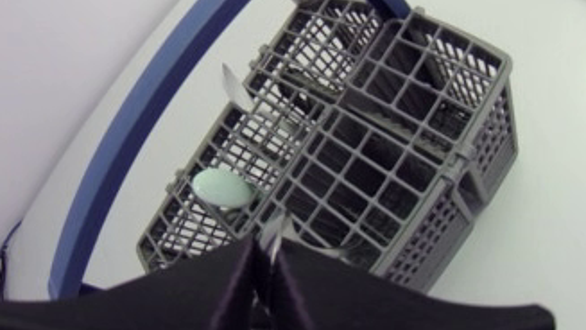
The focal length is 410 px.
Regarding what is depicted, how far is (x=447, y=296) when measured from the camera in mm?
258

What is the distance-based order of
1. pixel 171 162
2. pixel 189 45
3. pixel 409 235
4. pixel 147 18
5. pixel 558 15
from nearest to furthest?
pixel 189 45 < pixel 409 235 < pixel 558 15 < pixel 171 162 < pixel 147 18

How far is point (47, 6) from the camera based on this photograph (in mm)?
489

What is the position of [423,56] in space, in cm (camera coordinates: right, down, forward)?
(6.6, -5.3, 19.1)

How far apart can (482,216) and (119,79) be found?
57.3 centimetres

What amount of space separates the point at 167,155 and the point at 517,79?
385mm

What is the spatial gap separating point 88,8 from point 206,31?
52.0cm

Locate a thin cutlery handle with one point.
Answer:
(269, 226)

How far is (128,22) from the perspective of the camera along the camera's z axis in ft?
1.912

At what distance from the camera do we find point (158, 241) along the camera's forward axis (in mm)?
256

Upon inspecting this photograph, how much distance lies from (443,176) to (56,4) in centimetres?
58.3

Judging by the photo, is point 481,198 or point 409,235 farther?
point 481,198

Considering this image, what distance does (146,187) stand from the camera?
0.476 metres

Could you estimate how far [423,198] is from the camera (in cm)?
16.9

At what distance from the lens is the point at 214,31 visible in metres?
0.137

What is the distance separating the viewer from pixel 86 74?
59.7 cm

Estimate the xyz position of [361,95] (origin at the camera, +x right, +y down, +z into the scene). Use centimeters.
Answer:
(3.5, -3.5, 20.4)

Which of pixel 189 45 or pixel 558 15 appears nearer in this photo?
pixel 189 45
